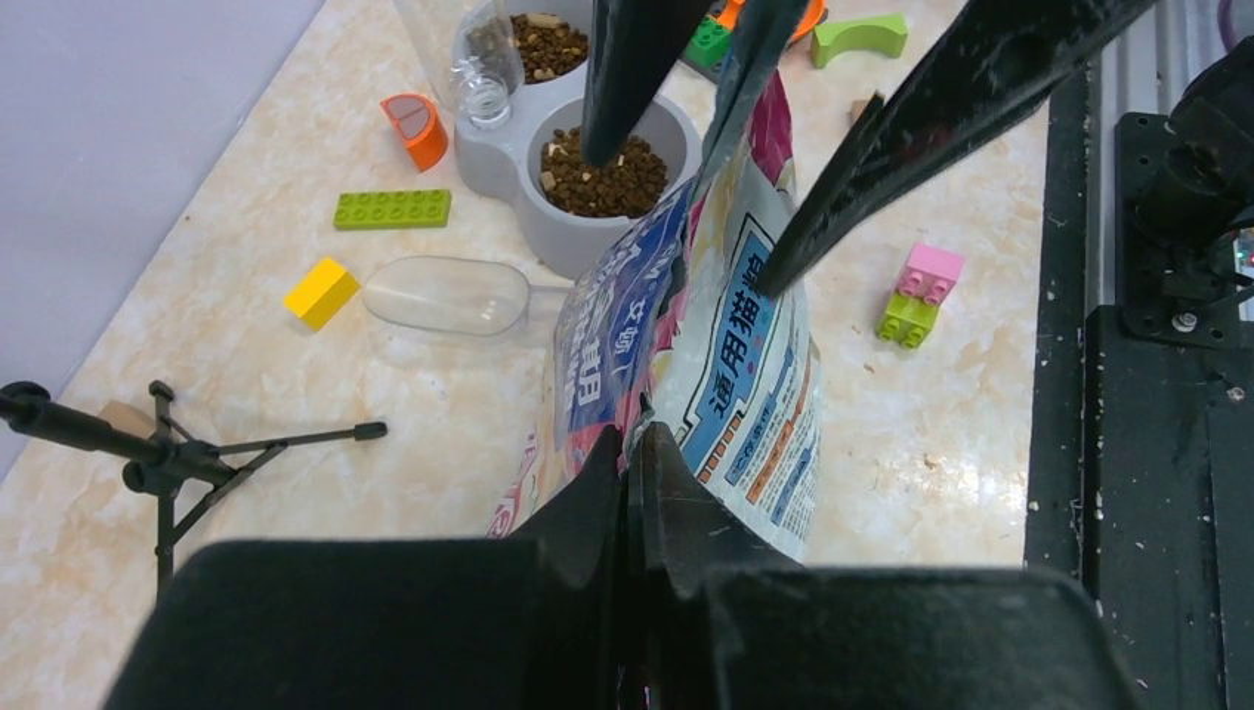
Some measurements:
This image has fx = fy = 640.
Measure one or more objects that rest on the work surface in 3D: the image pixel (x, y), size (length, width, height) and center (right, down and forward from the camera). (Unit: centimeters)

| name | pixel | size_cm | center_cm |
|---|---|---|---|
| clear plastic scoop | [468, 301] | [12.6, 6.0, 5.5] | [-11.6, -3.3, 46.6] |

